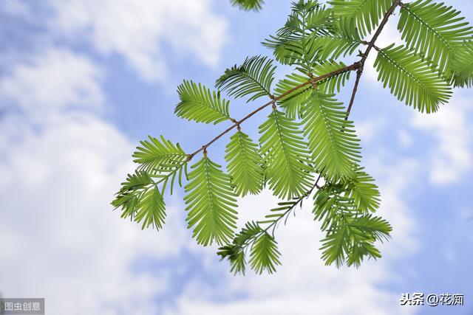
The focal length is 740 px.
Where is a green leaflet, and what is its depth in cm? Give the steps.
Position in the image: (330, 136)
Endpoints: (315, 91), (344, 177)
Size in the image = √((344 − 315)² + (177 − 91)²) = 91 px
Actual size ≈ 7.8 cm
Depth = focal length × actual size / size in the image = 740 × 7.8 / 91 = 63.4 cm
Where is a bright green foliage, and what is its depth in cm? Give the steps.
Position in the image: (210, 203)
Endpoints: (204, 156), (215, 242)
Size in the image = √((215 − 204)² + (242 − 156)²) = 87 px
Actual size ≈ 7.7 cm
Depth = focal length × actual size / size in the image = 740 × 7.7 / 87 = 65.5 cm
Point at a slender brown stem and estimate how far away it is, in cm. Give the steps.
Position in the image: (274, 100)
Endpoints: (187, 156), (357, 62)
Size in the image = √((357 − 187)² + (156 − 62)²) = 194 px
Actual size ≈ 18.1 cm
Depth = focal length × actual size / size in the image = 740 × 18.1 / 194 = 69.0 cm
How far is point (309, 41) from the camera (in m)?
0.681
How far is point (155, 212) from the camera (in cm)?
66.2
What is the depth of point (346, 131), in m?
0.639
